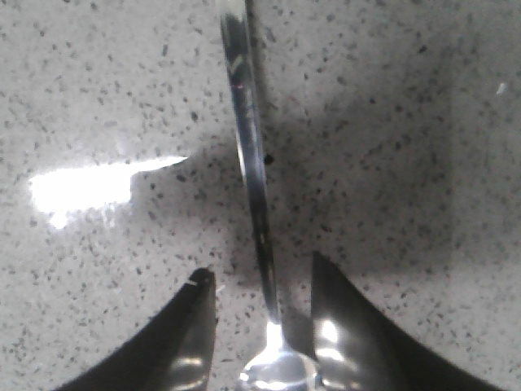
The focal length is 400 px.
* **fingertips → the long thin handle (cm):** 5.1
